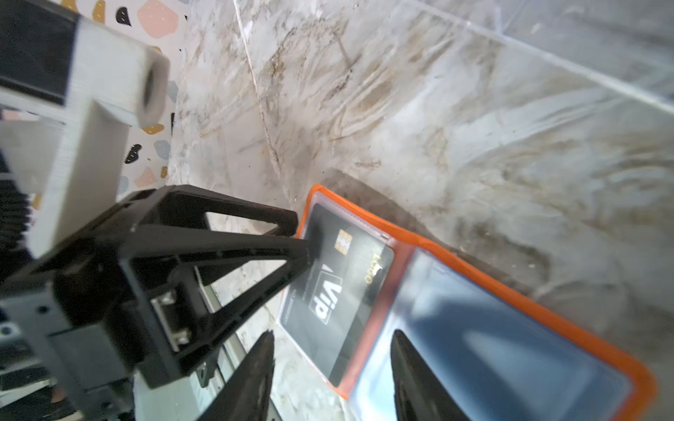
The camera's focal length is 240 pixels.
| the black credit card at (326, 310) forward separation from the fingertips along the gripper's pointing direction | 34 millimetres. |
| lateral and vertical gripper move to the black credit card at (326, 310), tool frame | 2 millimetres left, then 22 millimetres down. |
